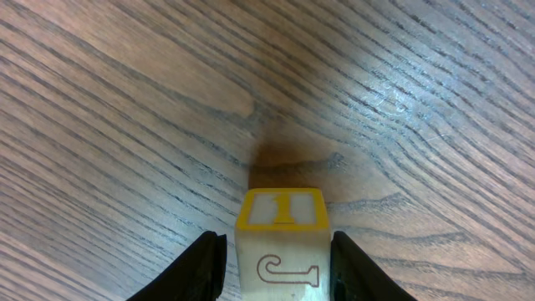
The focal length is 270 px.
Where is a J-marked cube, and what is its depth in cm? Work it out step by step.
Location: (282, 232)
Edges: (236, 244), (329, 244)
Size in pixels = 329 − 236 = 93 px
True size ≈ 2.8 cm
Depth = focal length × true size / size in pixels = 270 × 2.8 / 93 = 8.1 cm
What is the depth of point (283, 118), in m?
0.103
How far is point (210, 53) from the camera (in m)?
0.099
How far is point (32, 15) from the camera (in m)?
0.100
